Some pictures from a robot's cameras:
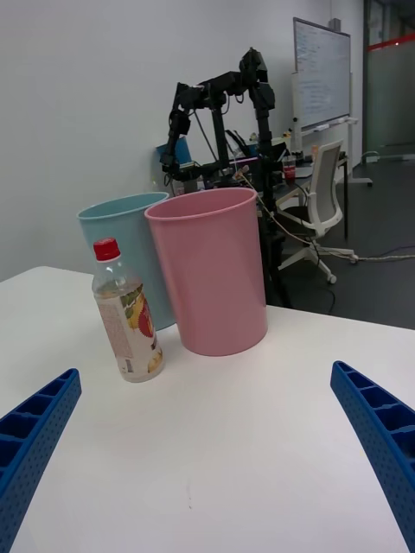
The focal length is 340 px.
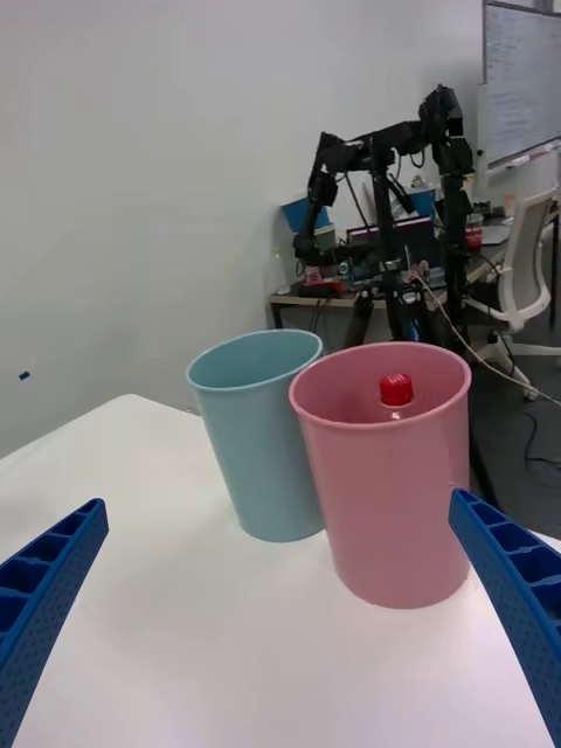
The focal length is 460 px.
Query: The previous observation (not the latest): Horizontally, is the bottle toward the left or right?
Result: left
